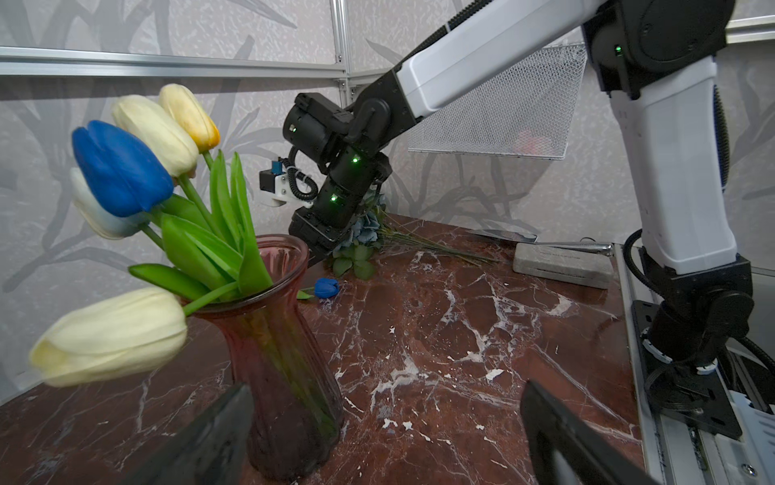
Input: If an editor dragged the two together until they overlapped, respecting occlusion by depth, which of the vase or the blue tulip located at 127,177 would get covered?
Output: The vase.
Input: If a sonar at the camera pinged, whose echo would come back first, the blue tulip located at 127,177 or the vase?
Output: The blue tulip.
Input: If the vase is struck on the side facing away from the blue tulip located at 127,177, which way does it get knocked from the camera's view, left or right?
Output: Left.
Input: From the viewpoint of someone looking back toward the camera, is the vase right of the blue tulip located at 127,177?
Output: No.
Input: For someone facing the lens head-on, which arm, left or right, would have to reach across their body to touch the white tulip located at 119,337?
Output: Left.
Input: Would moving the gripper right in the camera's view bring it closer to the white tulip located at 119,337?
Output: No.
